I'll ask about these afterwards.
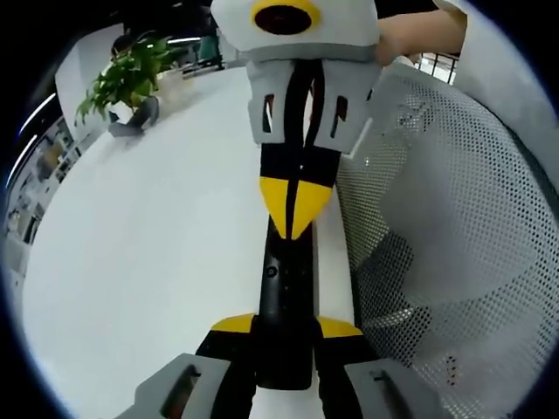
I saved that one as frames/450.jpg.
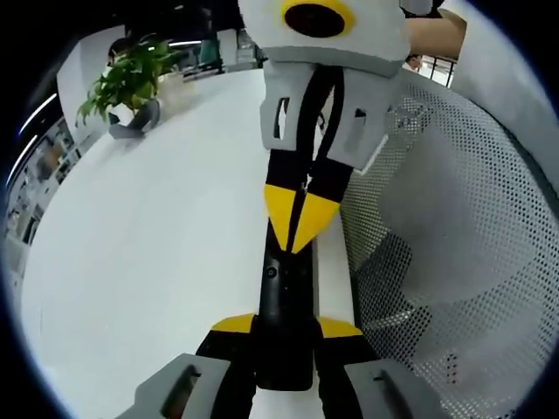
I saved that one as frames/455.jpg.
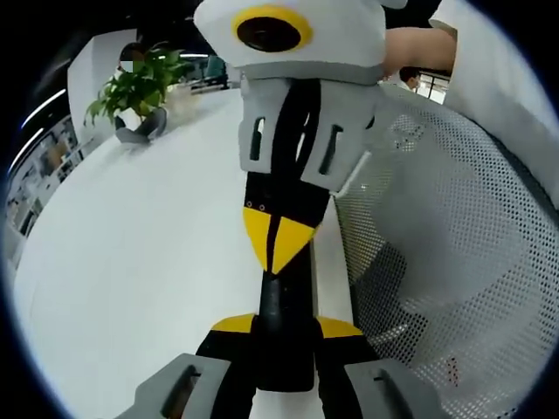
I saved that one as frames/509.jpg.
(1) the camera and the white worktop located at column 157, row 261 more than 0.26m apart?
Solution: no
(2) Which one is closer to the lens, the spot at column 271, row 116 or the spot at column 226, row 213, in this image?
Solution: the spot at column 271, row 116
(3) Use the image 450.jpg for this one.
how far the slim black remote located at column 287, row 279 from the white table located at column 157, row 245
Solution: 0.143m
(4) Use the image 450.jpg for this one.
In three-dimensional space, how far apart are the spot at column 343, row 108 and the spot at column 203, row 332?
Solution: 0.190m
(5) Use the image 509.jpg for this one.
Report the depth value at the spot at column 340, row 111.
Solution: 0.082m
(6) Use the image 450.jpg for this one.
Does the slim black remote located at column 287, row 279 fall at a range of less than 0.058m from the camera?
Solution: no
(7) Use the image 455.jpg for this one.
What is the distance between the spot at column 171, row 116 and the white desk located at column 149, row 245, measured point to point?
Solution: 0.464m
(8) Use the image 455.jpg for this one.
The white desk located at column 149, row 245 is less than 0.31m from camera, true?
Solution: yes
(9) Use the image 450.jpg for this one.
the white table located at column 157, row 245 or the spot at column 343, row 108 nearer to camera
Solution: the spot at column 343, row 108
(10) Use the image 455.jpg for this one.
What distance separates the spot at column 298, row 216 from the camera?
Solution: 0.138m
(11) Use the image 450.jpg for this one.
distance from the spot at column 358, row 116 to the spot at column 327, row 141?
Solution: 0.025m
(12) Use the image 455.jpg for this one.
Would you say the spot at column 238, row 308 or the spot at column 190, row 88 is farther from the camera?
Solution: the spot at column 190, row 88
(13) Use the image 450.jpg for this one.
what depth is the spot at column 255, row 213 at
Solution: 0.184m
